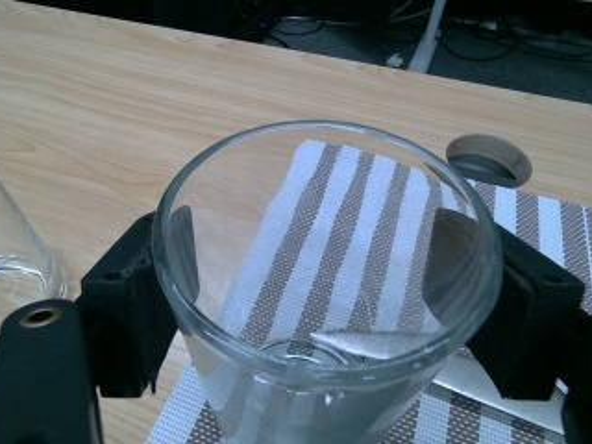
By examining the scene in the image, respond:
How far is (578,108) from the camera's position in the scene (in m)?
0.288

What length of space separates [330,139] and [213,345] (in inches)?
2.34

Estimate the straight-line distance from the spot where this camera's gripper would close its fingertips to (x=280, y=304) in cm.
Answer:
4.6

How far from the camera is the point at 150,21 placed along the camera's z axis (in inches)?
48.40

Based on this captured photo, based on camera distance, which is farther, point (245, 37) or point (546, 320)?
point (245, 37)

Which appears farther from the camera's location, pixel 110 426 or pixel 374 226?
pixel 110 426

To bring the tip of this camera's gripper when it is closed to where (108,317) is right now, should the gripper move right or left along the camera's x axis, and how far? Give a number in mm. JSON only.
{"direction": "left", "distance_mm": 37}

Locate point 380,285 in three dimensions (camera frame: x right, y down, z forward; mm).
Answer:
(26, 20, 128)

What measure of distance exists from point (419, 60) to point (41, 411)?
1616mm

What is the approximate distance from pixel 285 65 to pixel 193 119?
0.094 m

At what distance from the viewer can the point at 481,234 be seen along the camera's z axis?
80 millimetres

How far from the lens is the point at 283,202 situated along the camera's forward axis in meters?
0.117

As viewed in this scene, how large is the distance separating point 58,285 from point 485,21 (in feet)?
6.632

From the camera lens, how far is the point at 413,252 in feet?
0.343

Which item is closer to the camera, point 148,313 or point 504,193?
point 148,313

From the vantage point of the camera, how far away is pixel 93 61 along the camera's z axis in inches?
12.59

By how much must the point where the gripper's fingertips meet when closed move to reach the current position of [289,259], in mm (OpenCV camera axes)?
(-6, 6, 25)

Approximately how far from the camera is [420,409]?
0.158 meters

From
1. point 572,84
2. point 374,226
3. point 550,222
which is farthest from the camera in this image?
point 572,84

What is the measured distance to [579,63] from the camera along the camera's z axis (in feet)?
5.064

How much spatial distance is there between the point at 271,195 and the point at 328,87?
210 mm

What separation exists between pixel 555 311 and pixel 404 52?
5.465 ft

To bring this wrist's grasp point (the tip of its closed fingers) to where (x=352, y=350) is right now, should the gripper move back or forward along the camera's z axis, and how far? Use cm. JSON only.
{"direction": "forward", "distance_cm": 4.0}

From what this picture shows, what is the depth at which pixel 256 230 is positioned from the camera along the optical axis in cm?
12.1

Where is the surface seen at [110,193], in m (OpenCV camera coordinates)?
(-0.108, -0.017, 0.229)

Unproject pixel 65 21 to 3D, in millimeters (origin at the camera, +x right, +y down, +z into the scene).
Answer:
(-216, -188, 364)

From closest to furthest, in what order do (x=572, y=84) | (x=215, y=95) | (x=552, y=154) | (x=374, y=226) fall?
1. (x=374, y=226)
2. (x=552, y=154)
3. (x=215, y=95)
4. (x=572, y=84)
